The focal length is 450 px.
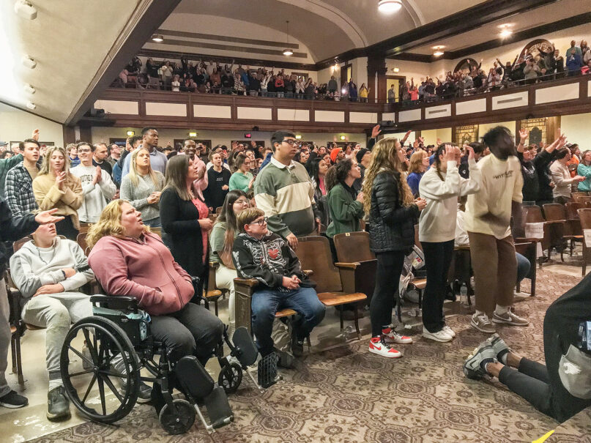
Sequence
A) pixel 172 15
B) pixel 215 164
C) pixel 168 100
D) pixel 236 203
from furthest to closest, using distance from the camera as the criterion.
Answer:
1. pixel 172 15
2. pixel 168 100
3. pixel 215 164
4. pixel 236 203

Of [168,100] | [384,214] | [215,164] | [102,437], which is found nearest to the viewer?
[102,437]

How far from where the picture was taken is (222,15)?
16.4 metres

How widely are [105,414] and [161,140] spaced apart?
1255cm

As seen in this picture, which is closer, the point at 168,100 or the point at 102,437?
the point at 102,437

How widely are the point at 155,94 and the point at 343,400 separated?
38.1ft

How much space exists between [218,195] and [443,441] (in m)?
4.29

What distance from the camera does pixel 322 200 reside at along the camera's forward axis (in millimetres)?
5504

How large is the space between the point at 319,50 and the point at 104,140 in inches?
356

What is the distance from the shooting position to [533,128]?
14.7 meters

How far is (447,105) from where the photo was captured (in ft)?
48.2

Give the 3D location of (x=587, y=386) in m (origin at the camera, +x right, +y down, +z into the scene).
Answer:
(1.17, 0.66, 1.82)

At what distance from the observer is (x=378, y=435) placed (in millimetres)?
2225

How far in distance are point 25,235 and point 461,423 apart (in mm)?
2579

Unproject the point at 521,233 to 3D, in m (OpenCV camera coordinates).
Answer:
(2.21, 0.11, 4.45)

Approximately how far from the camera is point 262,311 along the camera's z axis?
2814mm

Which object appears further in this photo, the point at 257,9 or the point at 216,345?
the point at 257,9

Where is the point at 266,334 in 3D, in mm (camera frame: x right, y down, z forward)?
(-177, 704, 2812)

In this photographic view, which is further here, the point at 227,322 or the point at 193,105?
the point at 193,105

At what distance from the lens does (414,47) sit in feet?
47.3

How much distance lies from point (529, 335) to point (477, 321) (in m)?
0.37

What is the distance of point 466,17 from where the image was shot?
38.3ft

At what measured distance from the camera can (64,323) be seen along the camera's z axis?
267 cm
